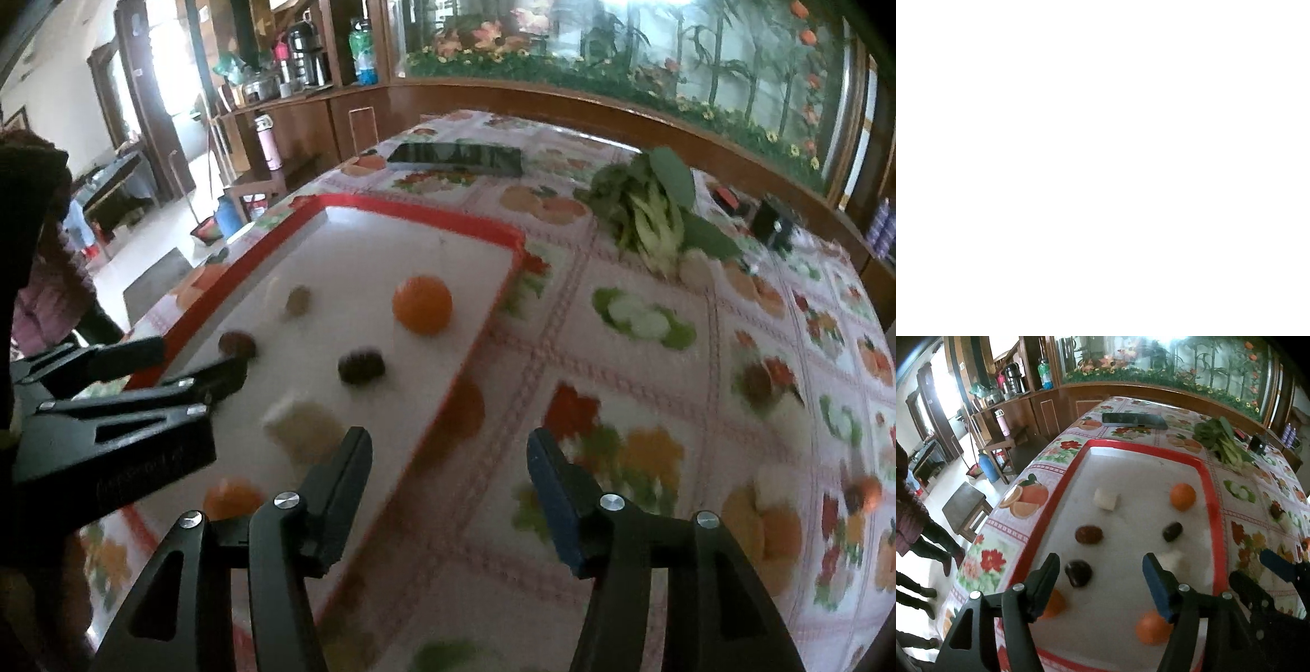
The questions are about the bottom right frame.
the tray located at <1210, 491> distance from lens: 7 inches
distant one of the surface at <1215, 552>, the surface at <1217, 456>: The surface at <1217, 456>
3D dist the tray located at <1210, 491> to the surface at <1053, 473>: 9 inches
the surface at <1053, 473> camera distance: 9 inches
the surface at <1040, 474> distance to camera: 9 inches
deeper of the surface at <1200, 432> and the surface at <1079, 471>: The surface at <1200, 432>
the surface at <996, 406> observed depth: 38 inches
